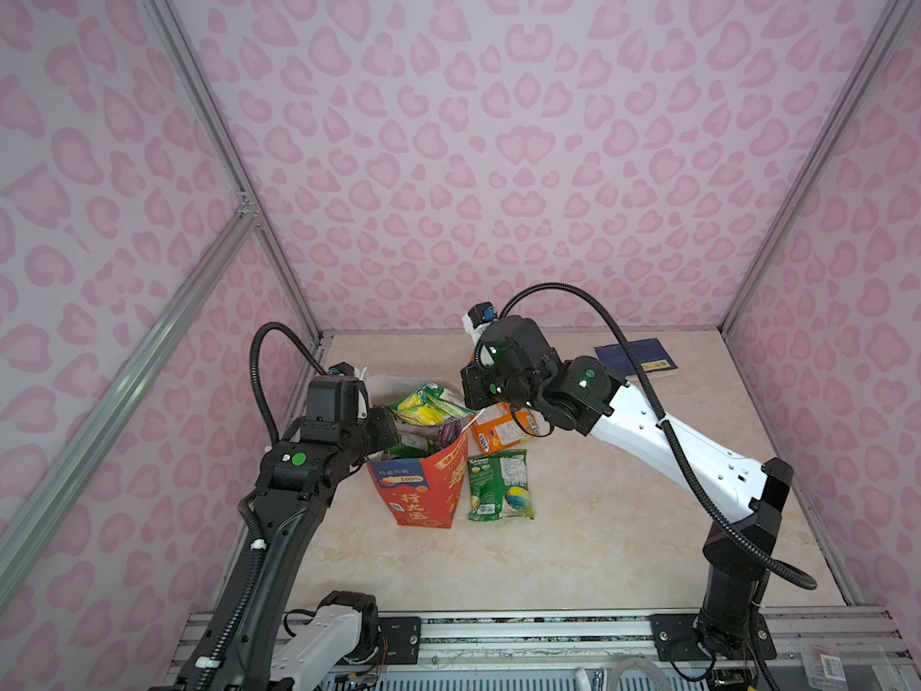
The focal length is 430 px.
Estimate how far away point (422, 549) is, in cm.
85.0
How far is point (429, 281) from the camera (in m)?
1.131
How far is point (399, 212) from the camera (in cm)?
98.7
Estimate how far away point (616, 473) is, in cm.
95.5
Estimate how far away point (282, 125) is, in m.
0.845
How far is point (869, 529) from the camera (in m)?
0.818
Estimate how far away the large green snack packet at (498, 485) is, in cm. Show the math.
Real size ≈ 14.0 cm
Edge pixels: (496, 452), (500, 518)
Size in pixels = sqrt((500 - 496)^2 + (518 - 452)^2) = 66 px
Depth = focal length * real size / size in pixels = 430 * 14.0 / 66 = 91.2 cm
